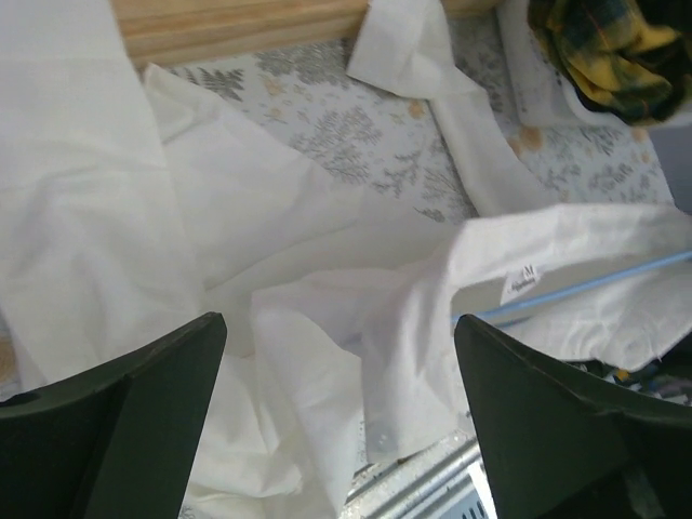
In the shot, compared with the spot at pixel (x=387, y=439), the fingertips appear higher.
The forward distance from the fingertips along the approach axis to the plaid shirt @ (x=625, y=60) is 0.337 m.
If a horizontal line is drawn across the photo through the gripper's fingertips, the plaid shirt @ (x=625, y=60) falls above it.
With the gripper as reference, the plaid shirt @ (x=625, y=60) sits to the right.
